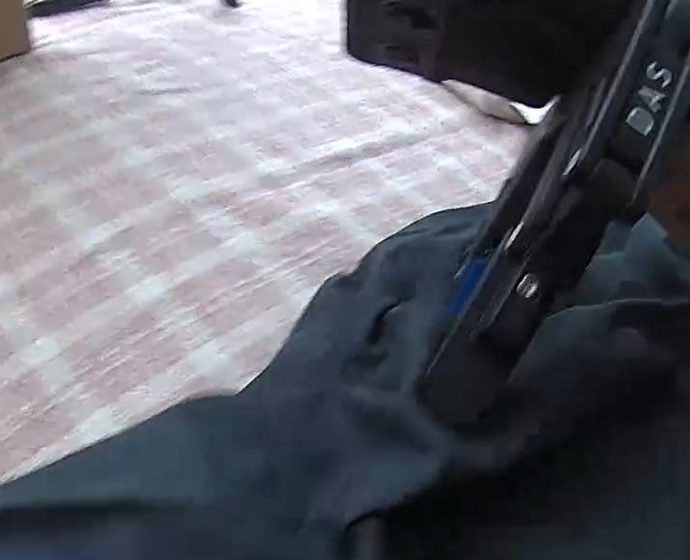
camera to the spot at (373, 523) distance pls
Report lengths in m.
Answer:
0.151 meters
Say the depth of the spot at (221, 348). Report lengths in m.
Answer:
0.245 meters
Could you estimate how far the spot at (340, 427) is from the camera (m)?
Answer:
0.169 meters
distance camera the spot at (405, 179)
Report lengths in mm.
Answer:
362 millimeters
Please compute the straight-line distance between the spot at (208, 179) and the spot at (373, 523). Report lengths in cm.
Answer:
22.6 centimeters
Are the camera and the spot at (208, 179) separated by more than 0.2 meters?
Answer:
yes
